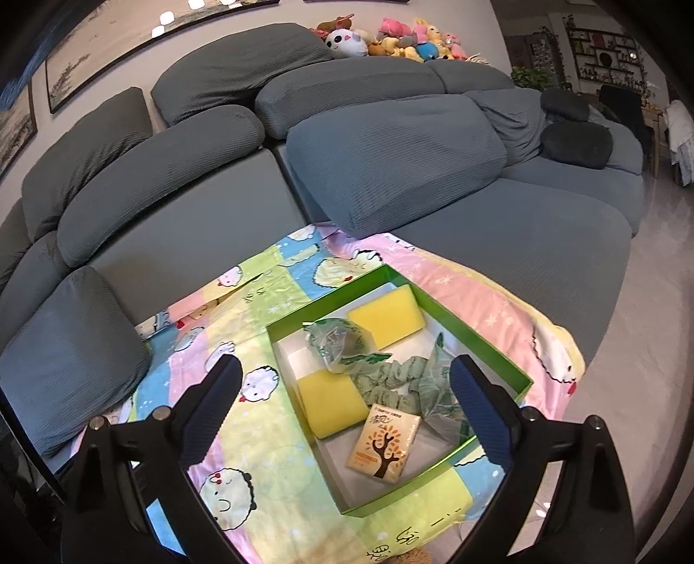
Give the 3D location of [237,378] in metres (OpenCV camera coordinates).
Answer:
(-0.047, 0.040, 0.101)

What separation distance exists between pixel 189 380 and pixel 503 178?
1062 millimetres

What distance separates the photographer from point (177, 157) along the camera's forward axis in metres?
0.522

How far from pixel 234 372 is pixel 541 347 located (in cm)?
35.9

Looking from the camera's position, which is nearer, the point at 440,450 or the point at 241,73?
the point at 440,450

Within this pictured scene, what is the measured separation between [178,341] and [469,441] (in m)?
0.671

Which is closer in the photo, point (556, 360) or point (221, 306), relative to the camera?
point (556, 360)

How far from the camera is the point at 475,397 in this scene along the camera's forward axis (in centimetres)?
8.4

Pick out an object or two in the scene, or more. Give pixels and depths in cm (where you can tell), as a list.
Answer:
- plush toys (390, 40)
- grey sofa (390, 152): 58.9 cm
- cartoon-print cloth (260, 434): 29.8 cm
- clear leaf-print bag (338, 345)
- orange tissue pack (384, 446): 21.8 cm
- green box (477, 342): 25.0 cm

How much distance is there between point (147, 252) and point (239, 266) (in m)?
0.277

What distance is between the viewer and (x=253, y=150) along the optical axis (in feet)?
2.088

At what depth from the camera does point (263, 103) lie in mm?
583

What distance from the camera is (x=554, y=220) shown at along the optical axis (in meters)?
0.492

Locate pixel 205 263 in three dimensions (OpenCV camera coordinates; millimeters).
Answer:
(-388, -56, 646)

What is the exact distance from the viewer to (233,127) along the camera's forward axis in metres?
0.564

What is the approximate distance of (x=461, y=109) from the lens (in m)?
0.670

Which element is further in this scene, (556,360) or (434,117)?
(434,117)

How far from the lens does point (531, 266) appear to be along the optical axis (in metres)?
0.406
